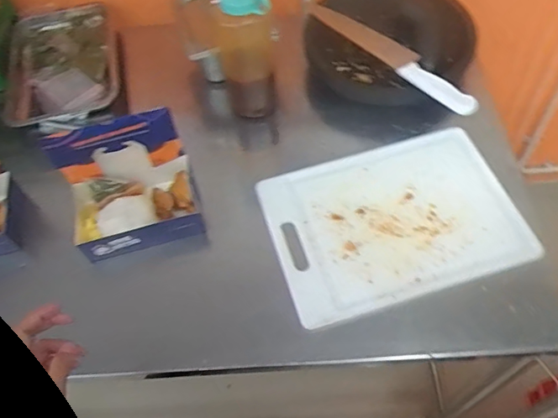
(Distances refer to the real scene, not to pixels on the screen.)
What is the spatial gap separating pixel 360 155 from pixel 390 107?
4.30 inches

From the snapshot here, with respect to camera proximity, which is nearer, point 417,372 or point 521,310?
point 521,310

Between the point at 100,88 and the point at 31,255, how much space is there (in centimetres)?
34.1

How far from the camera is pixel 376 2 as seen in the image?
94.5 centimetres

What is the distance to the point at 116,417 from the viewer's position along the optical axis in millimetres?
1498

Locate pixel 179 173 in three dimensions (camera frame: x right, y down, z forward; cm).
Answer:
(-15.1, -5.4, 77.1)

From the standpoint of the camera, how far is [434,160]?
2.562 ft

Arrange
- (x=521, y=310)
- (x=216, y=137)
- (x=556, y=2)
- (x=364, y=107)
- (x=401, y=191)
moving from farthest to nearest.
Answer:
(x=216, y=137), (x=556, y=2), (x=364, y=107), (x=401, y=191), (x=521, y=310)

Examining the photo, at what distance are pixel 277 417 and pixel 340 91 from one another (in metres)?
0.989

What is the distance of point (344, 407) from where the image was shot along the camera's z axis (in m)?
1.414

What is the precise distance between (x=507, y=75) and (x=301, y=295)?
889 millimetres

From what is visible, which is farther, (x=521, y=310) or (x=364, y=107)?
(x=364, y=107)

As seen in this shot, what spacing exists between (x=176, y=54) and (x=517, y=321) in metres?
0.895

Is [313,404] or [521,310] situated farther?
[313,404]

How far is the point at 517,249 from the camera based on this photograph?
0.695 m

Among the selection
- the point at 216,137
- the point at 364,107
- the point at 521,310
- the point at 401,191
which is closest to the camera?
the point at 521,310

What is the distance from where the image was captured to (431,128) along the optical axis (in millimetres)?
836

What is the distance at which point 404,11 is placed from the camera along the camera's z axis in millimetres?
878

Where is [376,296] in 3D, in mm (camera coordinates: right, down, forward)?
(130, 117, 675)

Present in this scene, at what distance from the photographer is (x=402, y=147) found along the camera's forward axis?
0.804 m

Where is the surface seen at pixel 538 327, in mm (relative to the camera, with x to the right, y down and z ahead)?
(332, 152, 649)

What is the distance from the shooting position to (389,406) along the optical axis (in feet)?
4.523

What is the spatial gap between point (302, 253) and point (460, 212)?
0.235 metres
